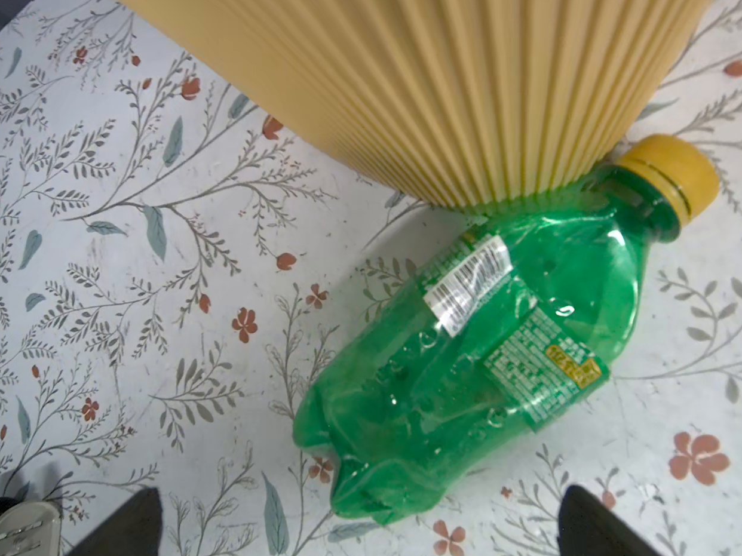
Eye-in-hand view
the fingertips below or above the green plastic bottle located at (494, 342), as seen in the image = below
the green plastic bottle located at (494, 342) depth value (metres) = 0.140
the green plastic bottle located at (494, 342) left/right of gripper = right
